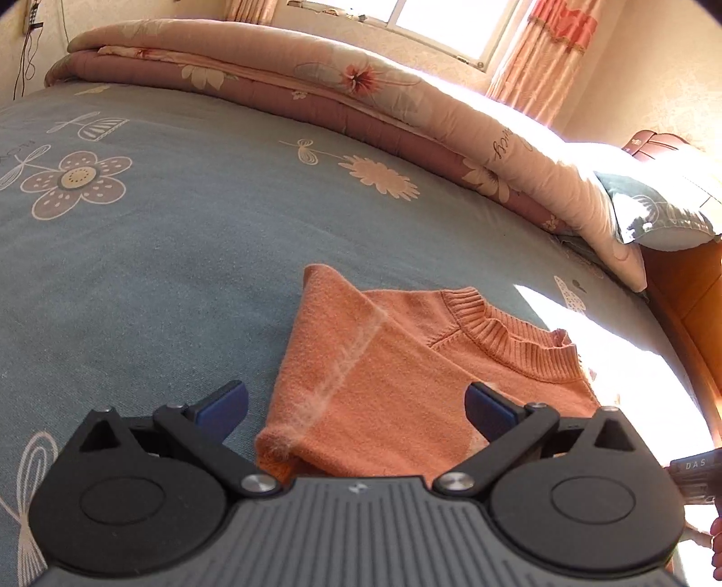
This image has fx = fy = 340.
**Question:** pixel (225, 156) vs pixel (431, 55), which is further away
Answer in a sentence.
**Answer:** For pixel (225, 156) versus pixel (431, 55), the deeper object is pixel (431, 55).

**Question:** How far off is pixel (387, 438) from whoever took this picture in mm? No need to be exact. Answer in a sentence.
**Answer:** Judging by eye, pixel (387, 438) is 210 millimetres from the camera.

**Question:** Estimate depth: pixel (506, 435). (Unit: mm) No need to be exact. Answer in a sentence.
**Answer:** The z-distance from the camera to pixel (506, 435) is 78 millimetres.

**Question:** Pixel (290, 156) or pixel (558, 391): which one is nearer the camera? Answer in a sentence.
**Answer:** For pixel (290, 156) versus pixel (558, 391), closer to the camera is pixel (558, 391).

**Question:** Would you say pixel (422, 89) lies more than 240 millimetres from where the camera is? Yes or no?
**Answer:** yes

